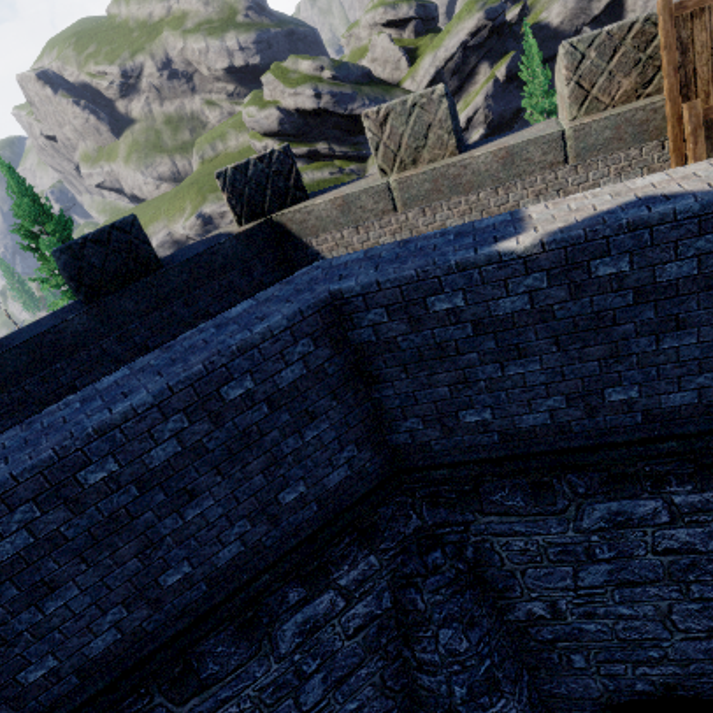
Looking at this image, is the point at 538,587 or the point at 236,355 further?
the point at 538,587

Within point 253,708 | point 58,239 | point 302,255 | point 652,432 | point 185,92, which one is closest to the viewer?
point 652,432

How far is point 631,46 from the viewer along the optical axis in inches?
321

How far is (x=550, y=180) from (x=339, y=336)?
4831 mm

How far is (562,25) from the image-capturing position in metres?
62.5

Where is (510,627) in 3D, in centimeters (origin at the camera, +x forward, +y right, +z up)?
(932, 264, -468)

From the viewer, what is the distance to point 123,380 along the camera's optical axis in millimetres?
5696

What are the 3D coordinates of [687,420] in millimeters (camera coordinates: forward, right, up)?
(6107, 3618, -717)

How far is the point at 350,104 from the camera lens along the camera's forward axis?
58.6 metres

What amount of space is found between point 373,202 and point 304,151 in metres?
55.3

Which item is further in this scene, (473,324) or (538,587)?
(538,587)

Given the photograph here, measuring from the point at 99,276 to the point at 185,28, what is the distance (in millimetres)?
83156

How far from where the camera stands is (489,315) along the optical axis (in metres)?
5.88

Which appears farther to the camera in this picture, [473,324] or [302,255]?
[302,255]

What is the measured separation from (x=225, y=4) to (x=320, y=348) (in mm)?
88217

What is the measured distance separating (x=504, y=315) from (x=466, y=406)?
123cm

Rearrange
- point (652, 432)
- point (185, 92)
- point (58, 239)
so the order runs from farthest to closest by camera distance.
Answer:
point (185, 92)
point (58, 239)
point (652, 432)

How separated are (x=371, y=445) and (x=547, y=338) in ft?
7.94

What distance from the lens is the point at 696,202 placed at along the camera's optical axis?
5.01 metres

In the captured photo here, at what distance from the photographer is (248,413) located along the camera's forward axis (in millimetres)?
5872

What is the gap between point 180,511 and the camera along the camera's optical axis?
5.71 m

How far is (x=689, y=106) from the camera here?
753cm

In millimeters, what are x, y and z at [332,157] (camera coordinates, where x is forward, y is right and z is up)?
(61743, -2540, 20974)
